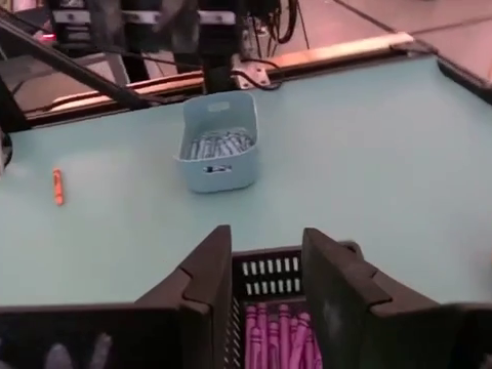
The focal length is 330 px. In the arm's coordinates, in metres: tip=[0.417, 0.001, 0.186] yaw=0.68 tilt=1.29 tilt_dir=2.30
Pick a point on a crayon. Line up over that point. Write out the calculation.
Crayon: pixel (284, 309)
Spot straight below the gripper: below the image
Error right in the image ≈ 0.002 m
Error up in the image ≈ 0.082 m
Image right, in the arm's axes = (cos(yaw), sin(yaw)) = (cos(0.68), sin(0.68)) = (0.778, 0.629)
Image up, in the arm's axes = (-sin(yaw), cos(yaw)) = (-0.629, 0.778)
Move = error right × image right + error up × image up = 0.002 × (0.778, 0.629) + 0.082 × (-0.629, 0.778) = (-0.050, 0.065) m
New position = tip + move = (0.417, 0.001) + (-0.050, 0.065) = (0.367, 0.066) m
Length of the move = √((-0.050)² + 0.065²) = 0.082 m
Lined up already (within 0.02 m)? 0.082 ≥ 0.02, so no
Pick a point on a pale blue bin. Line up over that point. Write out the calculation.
Pale blue bin: pixel (222, 111)
Spot straight below the gripper: below the image
Error right in the image ≈ -0.053 m
Error up in the image ≈ 0.388 m
Image right, in the arm's axes = (cos(yaw), sin(yaw)) = (cos(0.68), sin(0.68)) = (0.778, 0.629)
Image up, in the arm's axes = (-sin(yaw), cos(yaw)) = (-0.629, 0.778)
Move = error right × image right + error up × image up = -0.053 × (0.778, 0.629) + 0.388 × (-0.629, 0.778) = (-0.285, 0.269) m
New position = tip + move = (0.417, 0.001) + (-0.285, 0.269) = (0.132, 0.270) m
Length of the move = √((-0.285)² + 0.269²) = 0.392 m
Lined up already (within 0.02 m)? 0.392 ≥ 0.02, so no
